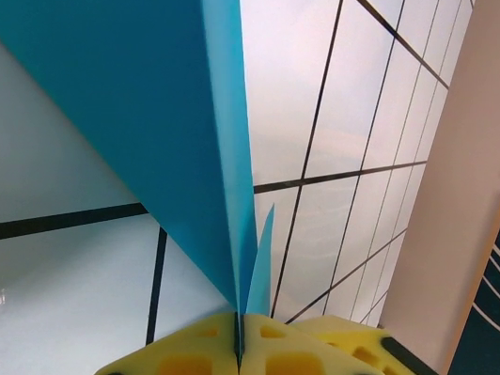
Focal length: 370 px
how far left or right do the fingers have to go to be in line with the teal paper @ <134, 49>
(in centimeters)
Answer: left 2.0
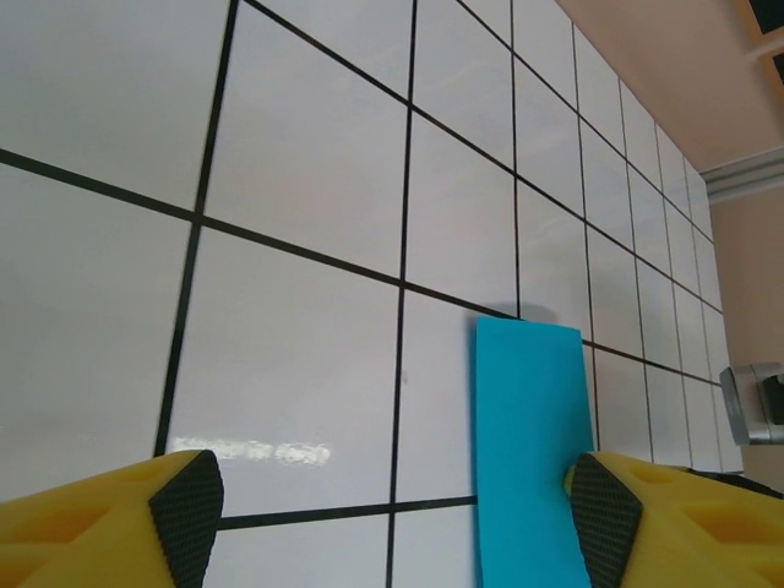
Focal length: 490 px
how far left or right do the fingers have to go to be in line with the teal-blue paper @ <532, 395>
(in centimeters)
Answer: right 8.0
